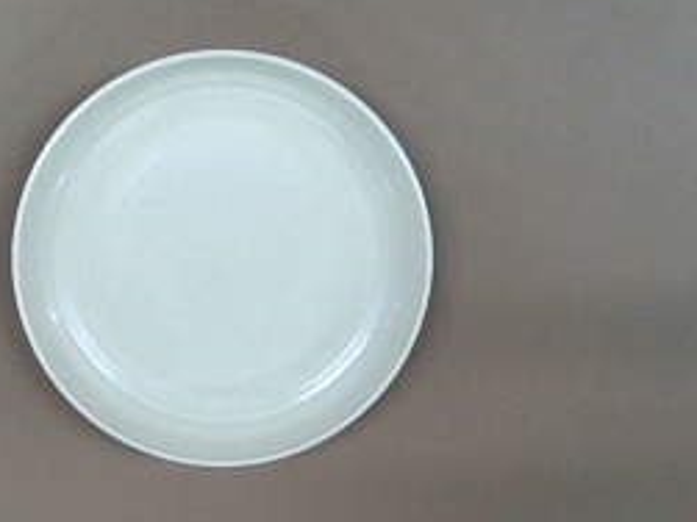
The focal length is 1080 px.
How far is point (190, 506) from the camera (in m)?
0.569
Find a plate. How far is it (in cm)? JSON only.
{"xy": [220, 226], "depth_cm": 52.1}
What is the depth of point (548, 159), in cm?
51.8
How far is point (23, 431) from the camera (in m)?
0.557
